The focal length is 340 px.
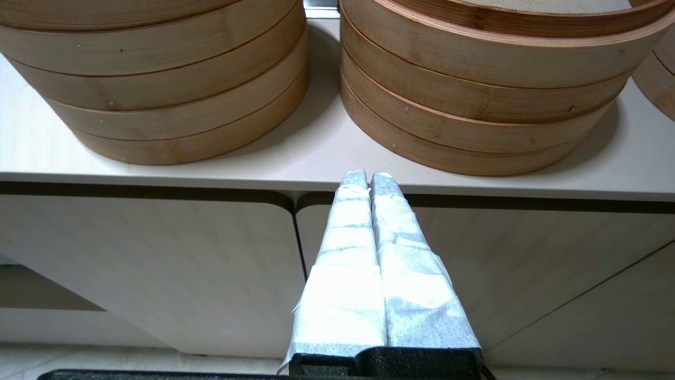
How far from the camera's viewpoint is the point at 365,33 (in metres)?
0.270

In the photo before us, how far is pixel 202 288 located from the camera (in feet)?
1.983

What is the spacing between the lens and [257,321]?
801mm

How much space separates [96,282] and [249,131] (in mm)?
491

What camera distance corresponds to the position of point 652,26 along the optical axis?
22.6cm

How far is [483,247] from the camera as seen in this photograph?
419mm

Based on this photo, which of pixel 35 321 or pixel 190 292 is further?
pixel 35 321

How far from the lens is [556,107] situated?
257 millimetres

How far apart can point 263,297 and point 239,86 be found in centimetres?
44.8

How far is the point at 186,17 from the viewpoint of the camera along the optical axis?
231mm

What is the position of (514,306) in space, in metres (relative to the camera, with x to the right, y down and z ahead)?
(0.321, 0.202, 0.619)

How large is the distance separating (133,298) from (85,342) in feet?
2.454

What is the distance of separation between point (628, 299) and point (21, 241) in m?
0.931

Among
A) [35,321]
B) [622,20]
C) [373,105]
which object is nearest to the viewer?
[622,20]

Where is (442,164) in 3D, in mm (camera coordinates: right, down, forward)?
(98, -29, 321)

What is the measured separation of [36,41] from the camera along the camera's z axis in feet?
0.749

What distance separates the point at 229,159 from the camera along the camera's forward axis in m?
0.339

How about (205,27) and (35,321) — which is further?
(35,321)

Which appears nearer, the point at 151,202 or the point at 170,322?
the point at 151,202

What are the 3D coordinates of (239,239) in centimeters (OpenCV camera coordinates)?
(-12.5, 5.6, 43.1)

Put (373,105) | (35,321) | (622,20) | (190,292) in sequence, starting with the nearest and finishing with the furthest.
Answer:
(622,20) → (373,105) → (190,292) → (35,321)

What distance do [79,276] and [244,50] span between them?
54.8 centimetres
